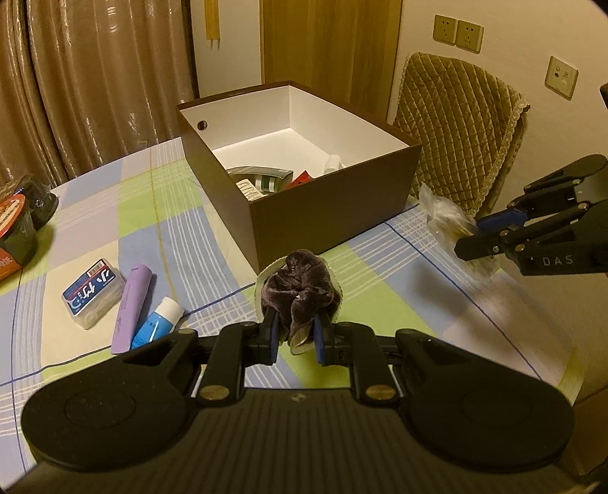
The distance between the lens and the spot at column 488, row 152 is 60.3 centimeters.
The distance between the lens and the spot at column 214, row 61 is 89.6 centimeters.
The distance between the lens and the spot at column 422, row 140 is 79.0 centimeters.
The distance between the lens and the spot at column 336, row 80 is 75.3 centimeters.
